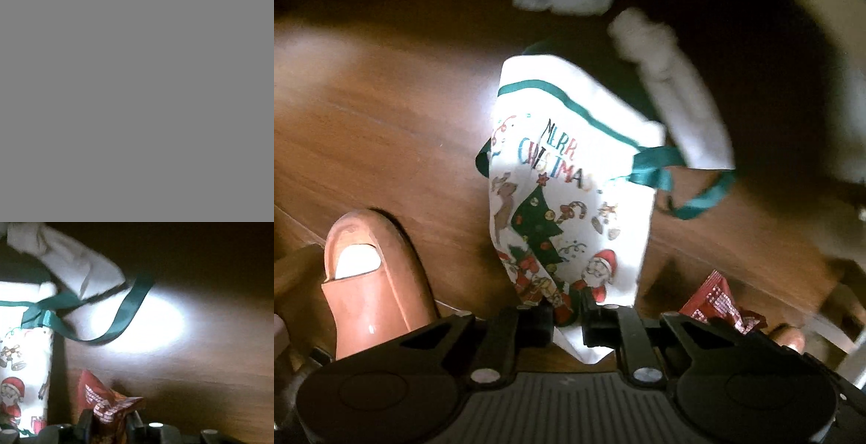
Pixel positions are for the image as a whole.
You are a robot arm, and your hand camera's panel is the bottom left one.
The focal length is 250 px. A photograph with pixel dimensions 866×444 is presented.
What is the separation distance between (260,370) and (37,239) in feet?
0.930

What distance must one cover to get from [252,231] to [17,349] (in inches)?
11.58

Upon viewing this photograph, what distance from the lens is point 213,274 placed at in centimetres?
25.3

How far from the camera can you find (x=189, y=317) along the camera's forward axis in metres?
0.253

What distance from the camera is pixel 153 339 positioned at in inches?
10.06

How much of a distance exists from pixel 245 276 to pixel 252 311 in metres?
0.038

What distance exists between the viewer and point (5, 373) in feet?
0.768

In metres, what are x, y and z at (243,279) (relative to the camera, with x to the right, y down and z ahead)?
(0.116, -0.059, 0.250)

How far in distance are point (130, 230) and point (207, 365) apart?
0.168 metres

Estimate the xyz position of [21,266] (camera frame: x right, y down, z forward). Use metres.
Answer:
(-0.134, -0.083, 0.269)

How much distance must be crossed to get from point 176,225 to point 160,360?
150mm

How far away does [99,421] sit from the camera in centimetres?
12.7

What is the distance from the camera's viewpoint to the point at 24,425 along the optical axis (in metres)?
0.232

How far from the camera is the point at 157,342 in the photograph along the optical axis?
25.5 centimetres

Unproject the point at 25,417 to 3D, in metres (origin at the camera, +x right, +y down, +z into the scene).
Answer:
(-0.116, 0.088, 0.233)

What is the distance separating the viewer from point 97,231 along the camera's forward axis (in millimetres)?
266

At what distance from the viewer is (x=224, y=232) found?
0.835 ft

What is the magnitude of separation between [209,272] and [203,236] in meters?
0.042
